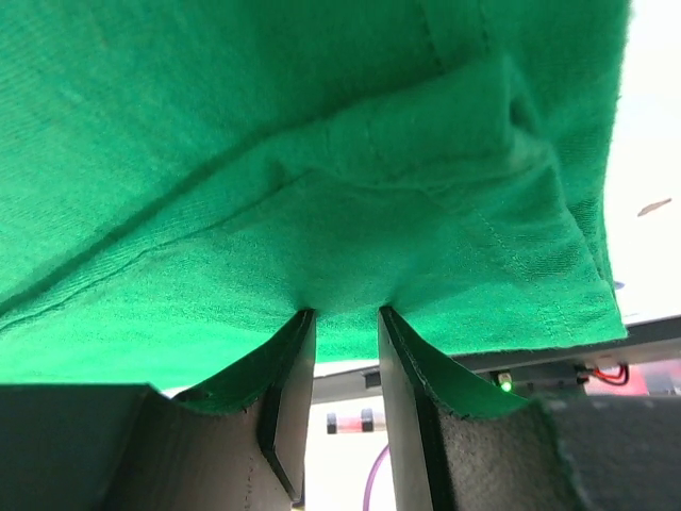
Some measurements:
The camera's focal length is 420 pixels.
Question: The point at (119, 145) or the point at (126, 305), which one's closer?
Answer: It looks like the point at (119, 145) is nearer.

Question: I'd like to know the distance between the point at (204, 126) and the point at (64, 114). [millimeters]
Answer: It's about 20 mm.

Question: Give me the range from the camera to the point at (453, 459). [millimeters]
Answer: The point at (453, 459) sits about 53 mm away.

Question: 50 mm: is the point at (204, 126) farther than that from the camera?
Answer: Yes

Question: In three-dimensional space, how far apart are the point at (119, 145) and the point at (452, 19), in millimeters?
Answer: About 54 mm apart.

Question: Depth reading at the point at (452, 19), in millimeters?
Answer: Close to 51 mm.

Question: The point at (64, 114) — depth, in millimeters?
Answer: About 61 mm.

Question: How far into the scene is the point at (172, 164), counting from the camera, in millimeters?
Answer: It's roughly 72 mm from the lens.

